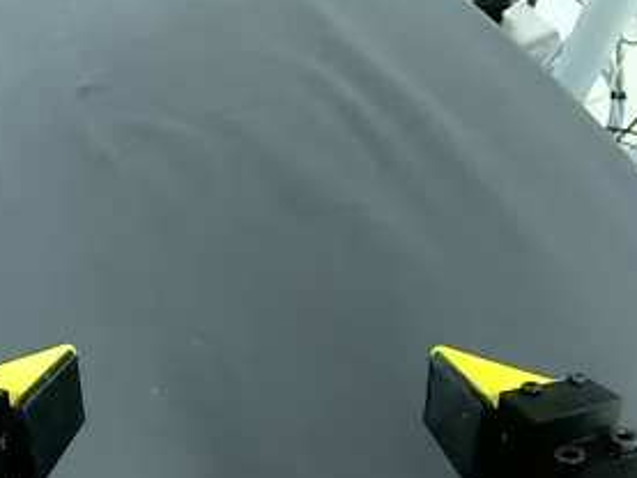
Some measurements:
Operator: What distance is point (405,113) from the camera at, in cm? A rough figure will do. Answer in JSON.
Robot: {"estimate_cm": 35}
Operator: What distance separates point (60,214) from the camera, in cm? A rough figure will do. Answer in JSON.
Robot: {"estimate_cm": 30}
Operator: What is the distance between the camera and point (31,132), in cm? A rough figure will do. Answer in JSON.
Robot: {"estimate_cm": 33}
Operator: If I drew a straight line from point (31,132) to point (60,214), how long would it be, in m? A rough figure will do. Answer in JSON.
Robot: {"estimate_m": 0.09}
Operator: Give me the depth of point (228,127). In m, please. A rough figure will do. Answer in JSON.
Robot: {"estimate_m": 0.34}
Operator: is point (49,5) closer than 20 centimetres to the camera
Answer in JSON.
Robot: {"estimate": false}
